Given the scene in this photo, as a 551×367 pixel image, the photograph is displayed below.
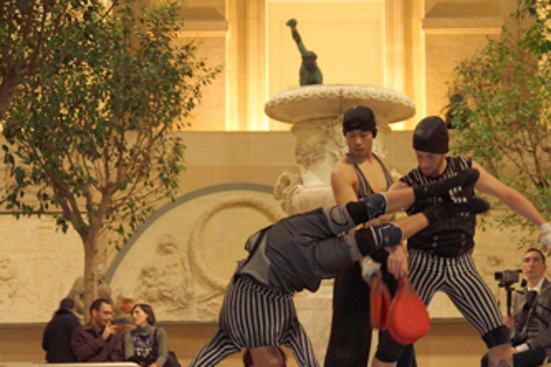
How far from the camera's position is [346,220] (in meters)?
5.39

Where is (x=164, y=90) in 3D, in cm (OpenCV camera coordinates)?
(-135, -114, 1412)

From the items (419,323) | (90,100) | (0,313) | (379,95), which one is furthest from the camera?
(0,313)

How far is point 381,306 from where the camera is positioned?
539cm

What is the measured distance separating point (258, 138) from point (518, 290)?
8.43 meters

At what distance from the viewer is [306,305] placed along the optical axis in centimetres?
862

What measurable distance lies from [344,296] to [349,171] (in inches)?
35.3

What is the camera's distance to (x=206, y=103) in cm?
1918

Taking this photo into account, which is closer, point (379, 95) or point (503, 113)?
point (379, 95)

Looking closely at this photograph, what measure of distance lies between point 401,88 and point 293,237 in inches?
578

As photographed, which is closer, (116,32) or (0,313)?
(116,32)

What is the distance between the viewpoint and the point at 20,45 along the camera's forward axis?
10.2m

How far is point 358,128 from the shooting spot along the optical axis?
5.77 metres

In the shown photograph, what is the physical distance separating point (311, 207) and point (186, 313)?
7642 millimetres

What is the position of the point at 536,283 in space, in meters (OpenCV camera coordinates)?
(2.02, 0.77, 8.70)

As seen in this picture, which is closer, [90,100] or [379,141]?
[379,141]

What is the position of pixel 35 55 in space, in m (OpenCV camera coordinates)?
(-2.08, -1.11, 10.12)

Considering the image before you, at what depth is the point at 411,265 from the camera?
5621mm

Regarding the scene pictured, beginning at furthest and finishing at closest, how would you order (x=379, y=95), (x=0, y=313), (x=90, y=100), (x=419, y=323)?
(x=0, y=313), (x=90, y=100), (x=379, y=95), (x=419, y=323)

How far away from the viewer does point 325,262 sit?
5.38 metres

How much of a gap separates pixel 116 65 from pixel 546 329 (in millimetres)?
6721

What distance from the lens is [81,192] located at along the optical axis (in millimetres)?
13207

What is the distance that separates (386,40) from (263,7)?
7.44ft
